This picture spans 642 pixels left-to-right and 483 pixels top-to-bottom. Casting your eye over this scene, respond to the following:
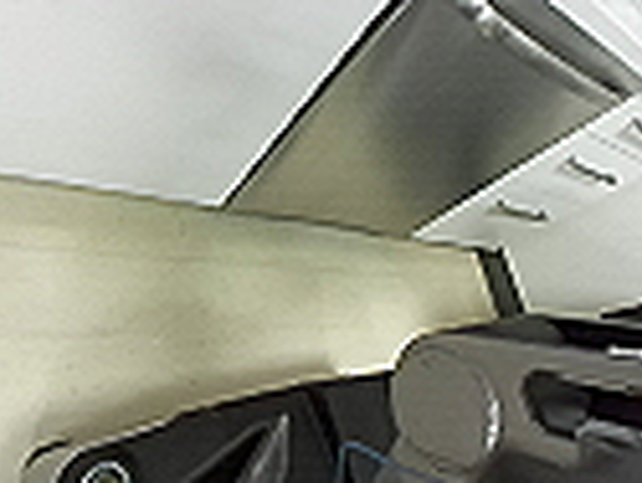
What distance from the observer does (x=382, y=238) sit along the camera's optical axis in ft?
5.03

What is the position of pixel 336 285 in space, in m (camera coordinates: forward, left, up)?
(1.327, -0.045, -0.124)

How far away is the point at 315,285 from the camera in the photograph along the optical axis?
50.65 inches

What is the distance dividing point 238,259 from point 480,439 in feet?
2.96

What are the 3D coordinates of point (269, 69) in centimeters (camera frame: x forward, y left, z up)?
(73.3, 7.9, 26.7)

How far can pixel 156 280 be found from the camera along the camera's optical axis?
1043 millimetres

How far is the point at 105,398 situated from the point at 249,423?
32.1cm

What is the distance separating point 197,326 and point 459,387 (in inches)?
30.73

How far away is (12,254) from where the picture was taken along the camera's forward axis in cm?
91.8

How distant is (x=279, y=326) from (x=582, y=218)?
3.355 ft

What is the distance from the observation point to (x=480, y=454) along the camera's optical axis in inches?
13.68

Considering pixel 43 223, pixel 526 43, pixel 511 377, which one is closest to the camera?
pixel 511 377

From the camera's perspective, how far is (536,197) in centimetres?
133.3

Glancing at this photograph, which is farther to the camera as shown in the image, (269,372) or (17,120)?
(269,372)

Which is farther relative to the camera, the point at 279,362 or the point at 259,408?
the point at 279,362

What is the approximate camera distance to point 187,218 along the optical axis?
3.795ft

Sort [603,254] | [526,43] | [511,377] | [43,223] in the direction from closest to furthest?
[511,377] < [526,43] < [43,223] < [603,254]

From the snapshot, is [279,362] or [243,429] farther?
[279,362]

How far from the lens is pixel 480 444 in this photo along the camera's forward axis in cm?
34.8

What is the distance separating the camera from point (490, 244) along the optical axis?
1.65 m

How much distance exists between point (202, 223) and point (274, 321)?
0.30 meters

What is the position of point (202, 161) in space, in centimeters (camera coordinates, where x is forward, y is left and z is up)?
(93.5, 23.0, 15.6)

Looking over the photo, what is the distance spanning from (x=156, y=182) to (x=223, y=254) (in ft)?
0.86
